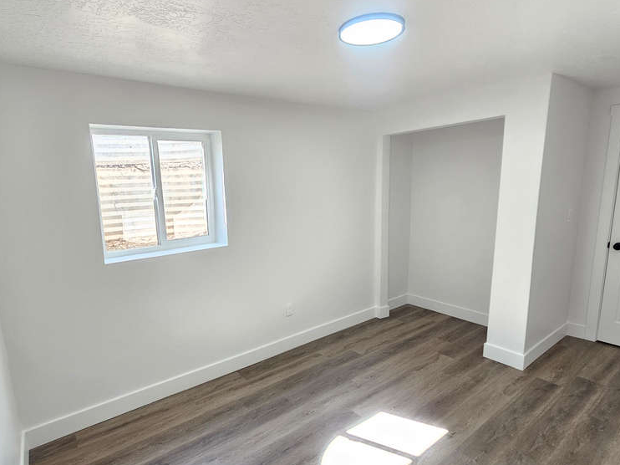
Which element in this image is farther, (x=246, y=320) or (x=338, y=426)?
(x=246, y=320)

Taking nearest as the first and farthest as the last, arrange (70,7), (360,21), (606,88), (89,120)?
(70,7)
(360,21)
(89,120)
(606,88)

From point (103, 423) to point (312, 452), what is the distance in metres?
1.47

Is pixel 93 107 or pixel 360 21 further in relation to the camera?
pixel 93 107

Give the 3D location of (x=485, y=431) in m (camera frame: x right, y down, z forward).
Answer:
(1.12, 1.29, 2.30)

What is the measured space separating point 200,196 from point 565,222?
10.5 ft

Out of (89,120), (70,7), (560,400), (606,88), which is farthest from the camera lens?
(606,88)

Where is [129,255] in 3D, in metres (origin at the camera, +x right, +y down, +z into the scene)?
(-1.33, 0.17, 2.47)

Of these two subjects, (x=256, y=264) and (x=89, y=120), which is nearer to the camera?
(x=89, y=120)

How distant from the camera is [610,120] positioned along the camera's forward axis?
10.9 ft

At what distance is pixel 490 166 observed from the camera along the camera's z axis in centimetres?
373

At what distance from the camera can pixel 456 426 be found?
2348 millimetres

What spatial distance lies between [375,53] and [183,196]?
5.61 ft

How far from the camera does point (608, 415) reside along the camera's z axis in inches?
96.9

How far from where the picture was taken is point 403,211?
438 cm

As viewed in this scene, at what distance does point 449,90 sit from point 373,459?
9.38 ft

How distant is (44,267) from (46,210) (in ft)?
1.15

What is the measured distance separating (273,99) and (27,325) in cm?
243

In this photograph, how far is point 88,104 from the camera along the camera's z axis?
2136 mm

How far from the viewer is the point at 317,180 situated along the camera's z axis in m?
3.43

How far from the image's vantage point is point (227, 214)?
2825 mm

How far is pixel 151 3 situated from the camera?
4.40 ft

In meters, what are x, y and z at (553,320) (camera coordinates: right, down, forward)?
(2.28, 0.84, 3.42)
